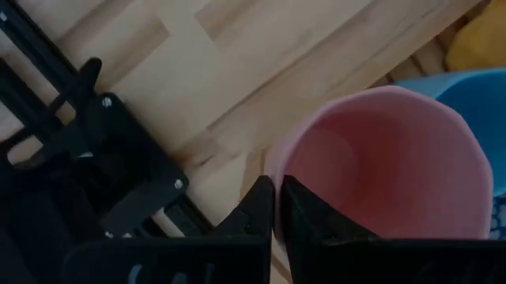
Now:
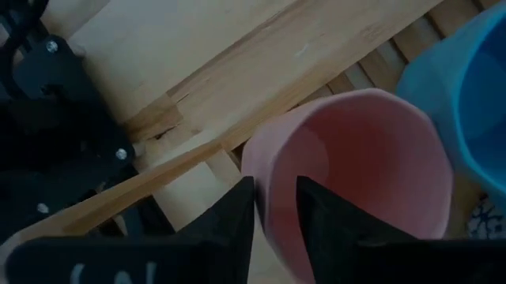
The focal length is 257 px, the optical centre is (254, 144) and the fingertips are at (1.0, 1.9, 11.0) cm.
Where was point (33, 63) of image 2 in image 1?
[89, 117]
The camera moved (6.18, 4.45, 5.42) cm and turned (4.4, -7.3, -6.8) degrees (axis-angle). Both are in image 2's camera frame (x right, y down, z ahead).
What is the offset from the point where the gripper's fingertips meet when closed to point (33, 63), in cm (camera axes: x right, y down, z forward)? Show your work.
Match in image 1: (89, 117)
Lens distortion: small
Without the rotation = (89, 117) rotated by (-4.4, 7.3, 6.8) degrees = (136, 122)
Shift in x = 136 - 33 = 103 px
Pixels from centre = 136 - 254 = -118 px
Depth = (focal length * move right - pixels from centre * move ahead) / shift = (257 * 6.18 - (-118) * 5.42) / 103 = (1588.26 - (-639.56)) / 103 = 2227.82 / 103 = 21.6 cm
Right of the camera: about -18.9 cm
Down from the camera: about -7.0 cm
From the fingertips = (right, down, depth) - fingertips = (-18.9, -7.0, 21.6) - (1.0, 1.9, 11.0) = (-19.9, -8.9, 10.6) cm
Would the fingertips close on that exact spot? no
